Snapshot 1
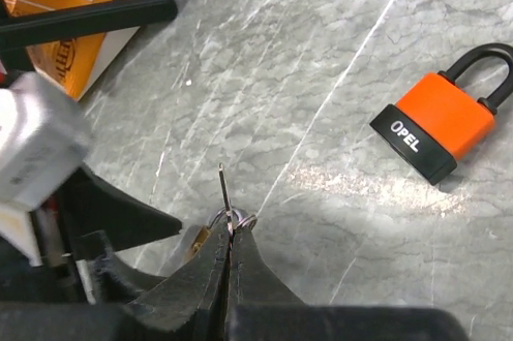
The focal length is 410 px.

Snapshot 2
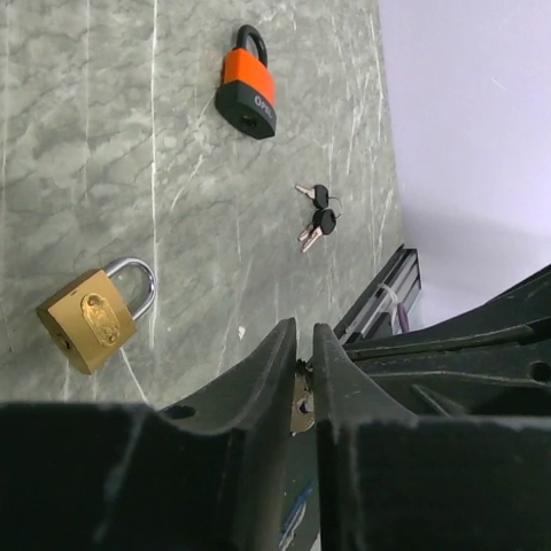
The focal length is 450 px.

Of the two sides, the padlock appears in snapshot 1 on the right.
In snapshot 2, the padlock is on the left.
